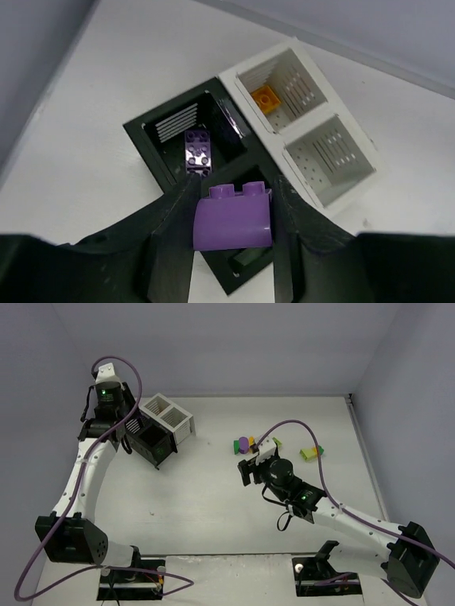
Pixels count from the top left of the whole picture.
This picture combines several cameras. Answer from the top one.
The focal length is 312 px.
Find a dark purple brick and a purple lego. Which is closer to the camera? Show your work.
Dark purple brick: at (198, 149), depth: about 39.2 cm
Purple lego: at (231, 226), depth: about 12.2 cm
Comparison: 12.2 < 39.2
Closer to the camera: purple lego
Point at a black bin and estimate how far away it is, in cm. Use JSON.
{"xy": [215, 271], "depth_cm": 27.9}
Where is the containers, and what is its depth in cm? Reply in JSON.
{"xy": [310, 79], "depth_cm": 35.0}
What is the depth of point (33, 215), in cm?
38.0
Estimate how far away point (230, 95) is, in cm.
32.7
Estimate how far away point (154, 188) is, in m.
0.412
